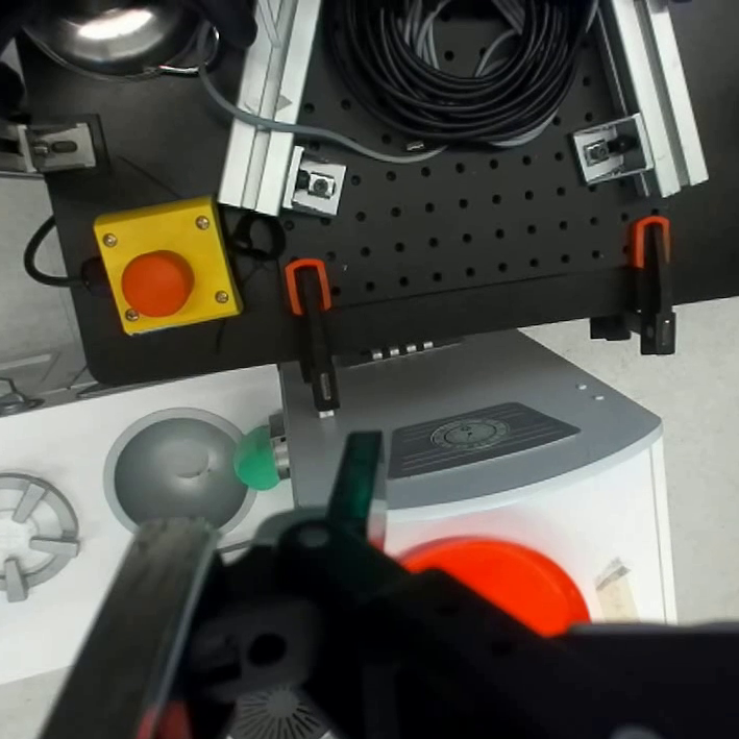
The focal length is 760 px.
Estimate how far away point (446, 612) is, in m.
0.09
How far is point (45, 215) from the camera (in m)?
1.12
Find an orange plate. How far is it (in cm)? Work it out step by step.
Pixel: (507, 571)
Edges: (434, 542), (588, 617)
Span in pixels = √((588 - 434)² + (617 - 542)²) = 171 px
Actual span ≈ 12.1 cm
Distance from the camera = focal length · actual span / span in pixels = 760 · 12.1 / 171 = 53.8 cm
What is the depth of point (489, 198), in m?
0.56
